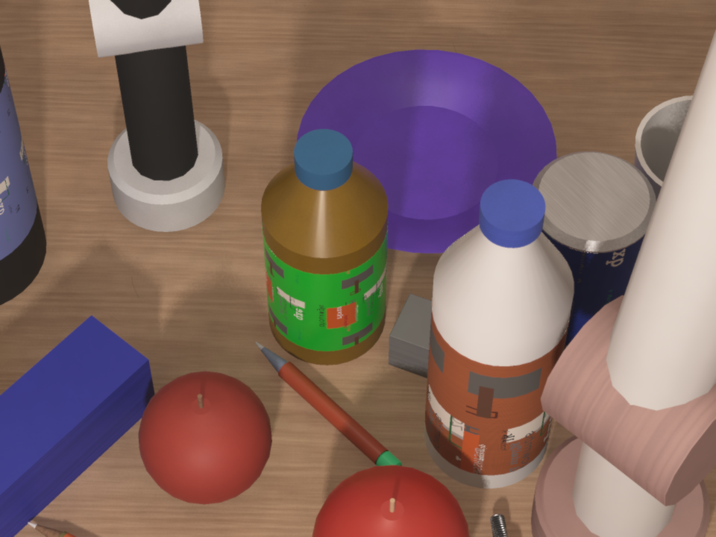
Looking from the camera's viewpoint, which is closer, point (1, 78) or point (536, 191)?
point (536, 191)

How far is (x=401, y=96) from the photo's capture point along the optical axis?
3.731 feet

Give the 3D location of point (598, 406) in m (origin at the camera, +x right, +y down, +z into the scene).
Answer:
(0.111, 0.064, 0.841)

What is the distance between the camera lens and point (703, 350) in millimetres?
795

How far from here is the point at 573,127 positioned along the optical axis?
113.2 cm

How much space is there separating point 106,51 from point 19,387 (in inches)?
7.25

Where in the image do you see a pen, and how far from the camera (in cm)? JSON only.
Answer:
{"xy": [330, 410], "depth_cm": 100.4}

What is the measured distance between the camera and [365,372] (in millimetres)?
1030

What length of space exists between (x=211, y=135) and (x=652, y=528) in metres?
0.357

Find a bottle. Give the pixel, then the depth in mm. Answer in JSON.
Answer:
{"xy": [496, 341], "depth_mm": 867}

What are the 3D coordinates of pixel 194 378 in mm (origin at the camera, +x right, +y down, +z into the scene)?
(-86, 58, 957)

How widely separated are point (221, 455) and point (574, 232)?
215mm

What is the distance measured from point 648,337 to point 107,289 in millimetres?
380

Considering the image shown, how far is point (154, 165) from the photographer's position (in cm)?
105.3

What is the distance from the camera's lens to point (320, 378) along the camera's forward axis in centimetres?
102.8

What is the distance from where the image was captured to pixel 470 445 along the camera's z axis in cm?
95.3

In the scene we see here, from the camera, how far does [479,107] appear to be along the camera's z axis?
1.131m

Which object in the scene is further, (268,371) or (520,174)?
(520,174)

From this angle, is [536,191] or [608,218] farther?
[608,218]
